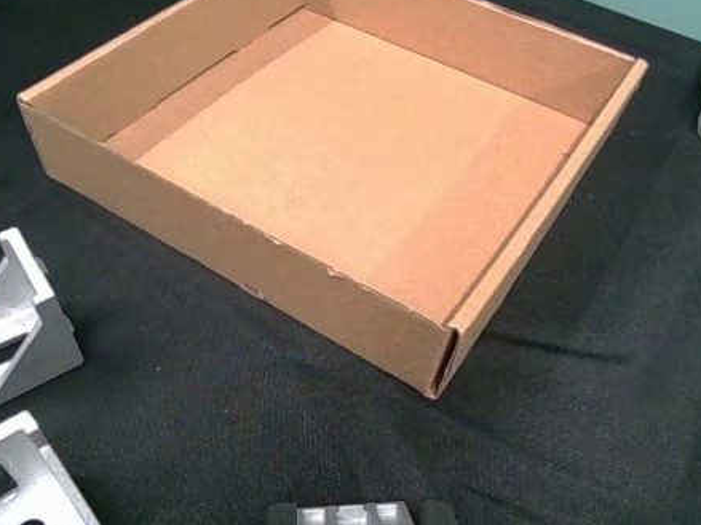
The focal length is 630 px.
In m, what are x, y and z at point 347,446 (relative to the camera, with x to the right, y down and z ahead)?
(-0.001, 0.062, 0.208)

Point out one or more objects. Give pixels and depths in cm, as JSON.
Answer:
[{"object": "box", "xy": [237, 236], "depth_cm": 22.4}]

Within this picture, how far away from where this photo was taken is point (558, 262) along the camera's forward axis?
276 millimetres

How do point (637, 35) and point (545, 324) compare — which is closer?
point (545, 324)

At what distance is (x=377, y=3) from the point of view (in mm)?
368

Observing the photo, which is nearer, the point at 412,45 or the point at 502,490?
the point at 502,490

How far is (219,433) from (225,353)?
1.25 inches

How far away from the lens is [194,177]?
0.28 meters

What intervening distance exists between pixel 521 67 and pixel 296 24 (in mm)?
133

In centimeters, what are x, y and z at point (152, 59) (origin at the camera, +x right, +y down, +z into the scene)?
(-9.5, -9.6, 30.1)

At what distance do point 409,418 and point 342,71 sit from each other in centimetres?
21.2

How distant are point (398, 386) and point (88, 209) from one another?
15.2 centimetres

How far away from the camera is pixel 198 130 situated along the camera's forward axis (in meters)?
0.31

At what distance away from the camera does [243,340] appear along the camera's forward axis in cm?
23.1

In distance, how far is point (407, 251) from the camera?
268 millimetres

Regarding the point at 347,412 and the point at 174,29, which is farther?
the point at 174,29

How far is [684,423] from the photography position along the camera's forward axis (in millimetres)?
229

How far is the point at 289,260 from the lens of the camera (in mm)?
215
